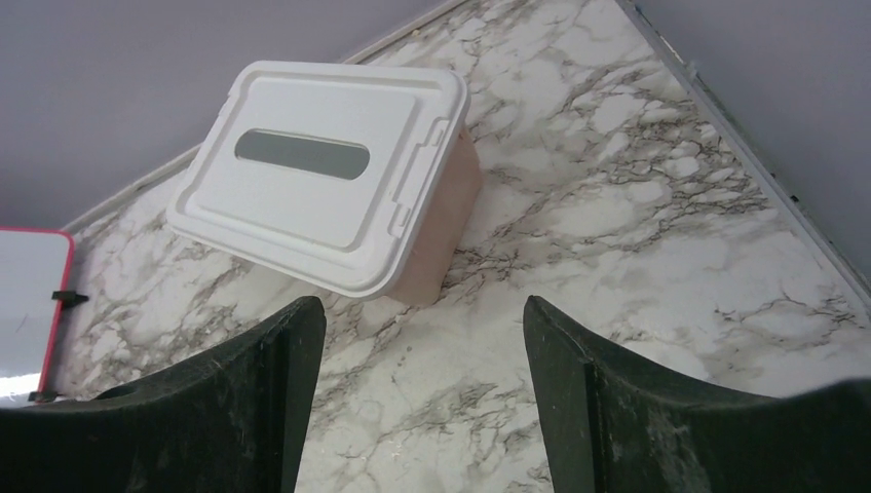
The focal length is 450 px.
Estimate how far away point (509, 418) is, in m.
0.41
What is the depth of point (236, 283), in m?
0.60
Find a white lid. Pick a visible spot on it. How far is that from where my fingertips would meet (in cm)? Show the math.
Where the fingertips would meet: at (422, 306), depth ≈ 14.9 cm
White lid: at (325, 226), depth ≈ 37.3 cm
Ahead = object depth − fingertip depth = 37.3 − 14.9 = 22.4 cm
Right of the fingertips ≈ -8.9 cm
Down from the fingertips ≈ -3.8 cm
Distance = √(ahead² + right² + down²) = √(22.4² + (-8.9)² + (-3.8)²) = 24.4 cm
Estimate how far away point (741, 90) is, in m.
0.42
